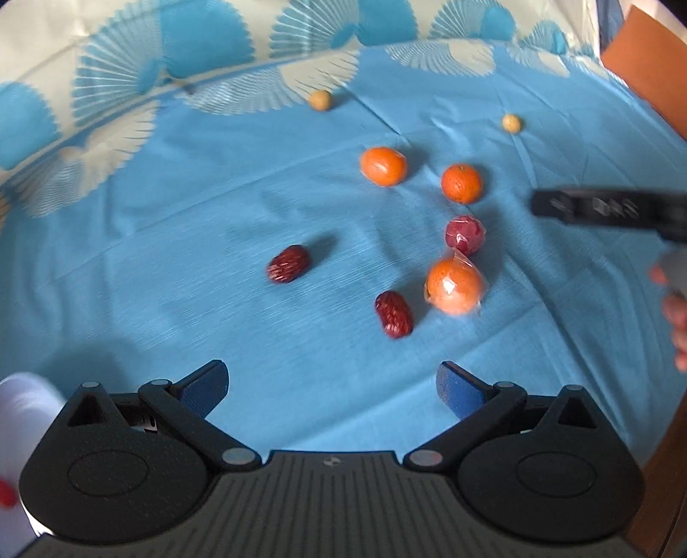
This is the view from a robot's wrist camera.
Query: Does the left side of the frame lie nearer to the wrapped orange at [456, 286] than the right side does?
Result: no
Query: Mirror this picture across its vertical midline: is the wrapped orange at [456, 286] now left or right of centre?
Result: left
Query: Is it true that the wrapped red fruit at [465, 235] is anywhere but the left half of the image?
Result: yes
